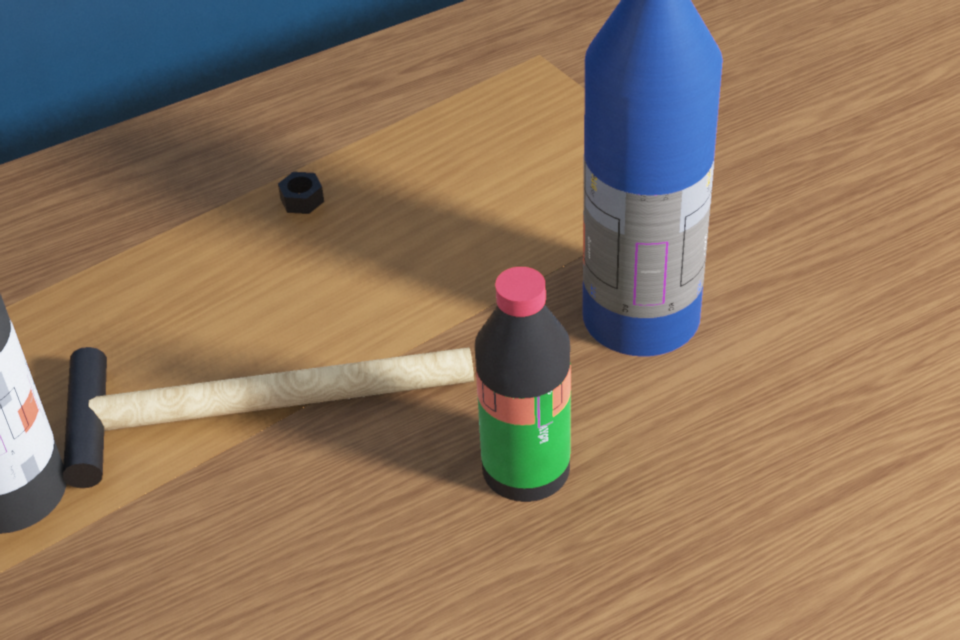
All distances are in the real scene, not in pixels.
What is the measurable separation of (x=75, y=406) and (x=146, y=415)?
0.163ft

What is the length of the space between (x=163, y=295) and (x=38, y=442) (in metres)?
0.212

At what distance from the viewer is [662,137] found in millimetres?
984

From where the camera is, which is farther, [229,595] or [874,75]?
[874,75]

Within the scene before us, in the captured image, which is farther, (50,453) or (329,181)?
(329,181)

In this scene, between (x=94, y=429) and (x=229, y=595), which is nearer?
(x=229, y=595)

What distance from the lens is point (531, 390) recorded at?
0.961 meters

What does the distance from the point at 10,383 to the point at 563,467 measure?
14.18 inches

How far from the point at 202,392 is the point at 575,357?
26.9cm

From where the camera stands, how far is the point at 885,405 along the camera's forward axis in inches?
42.80

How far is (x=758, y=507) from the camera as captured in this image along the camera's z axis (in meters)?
1.029

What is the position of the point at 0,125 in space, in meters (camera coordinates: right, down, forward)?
(-0.500, -0.203, 1.616)

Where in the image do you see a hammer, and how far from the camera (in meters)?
(229,397), 1.088 meters

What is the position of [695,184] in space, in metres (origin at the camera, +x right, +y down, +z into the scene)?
(0.143, -0.090, 1.026)

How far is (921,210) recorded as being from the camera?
4.028 feet

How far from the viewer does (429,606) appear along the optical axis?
0.985 meters

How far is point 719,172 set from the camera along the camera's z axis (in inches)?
50.01

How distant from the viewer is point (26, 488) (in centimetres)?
102.0
